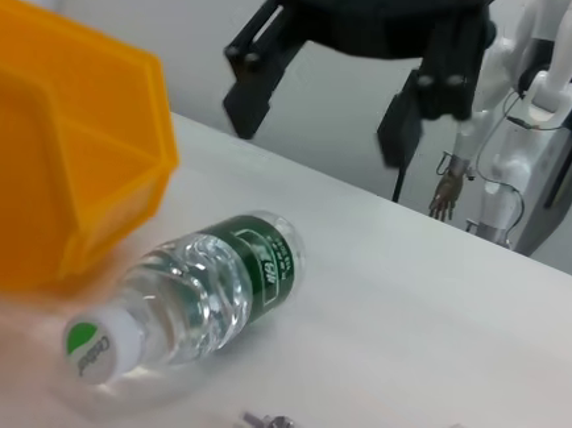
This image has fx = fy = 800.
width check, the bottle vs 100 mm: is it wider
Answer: No
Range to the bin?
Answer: 385 mm
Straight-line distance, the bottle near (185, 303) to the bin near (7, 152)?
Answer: 111 mm
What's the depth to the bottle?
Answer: 378 mm
